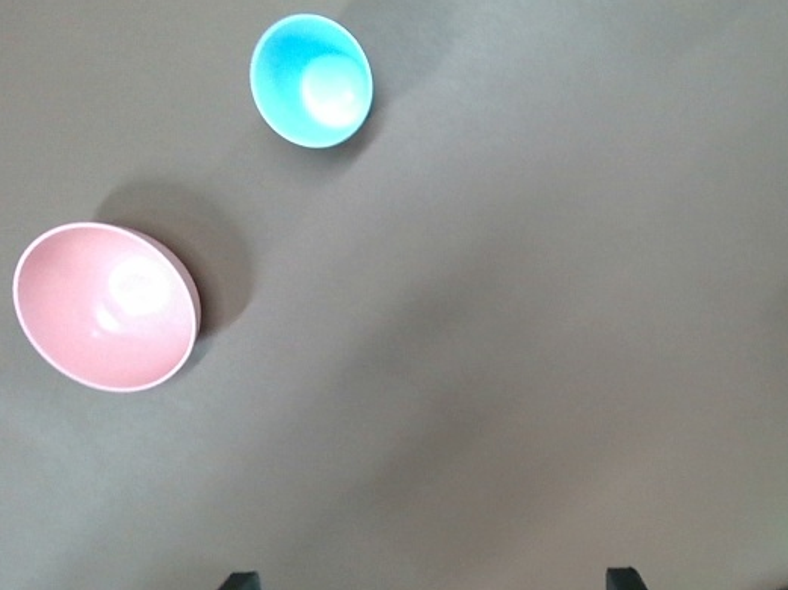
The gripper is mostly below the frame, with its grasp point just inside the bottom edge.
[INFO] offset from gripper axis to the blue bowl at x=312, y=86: 11 cm to the left, 23 cm up
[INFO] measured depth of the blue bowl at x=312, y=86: 43 cm
